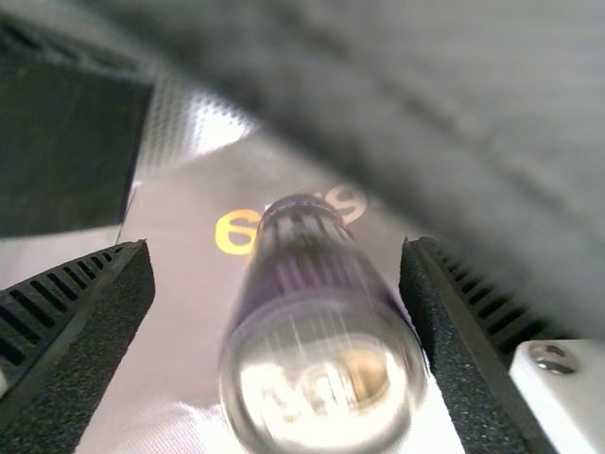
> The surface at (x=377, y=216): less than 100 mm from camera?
No.
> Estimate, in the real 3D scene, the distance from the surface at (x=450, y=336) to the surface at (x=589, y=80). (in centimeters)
My estimate is 27.5 cm.
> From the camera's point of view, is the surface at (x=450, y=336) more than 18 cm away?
No.
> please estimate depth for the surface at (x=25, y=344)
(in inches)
Depth: 2.8 in.
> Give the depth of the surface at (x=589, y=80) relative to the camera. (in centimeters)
It's about 25.7 cm away.
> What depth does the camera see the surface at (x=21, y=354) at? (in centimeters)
Roughly 6.8 cm.
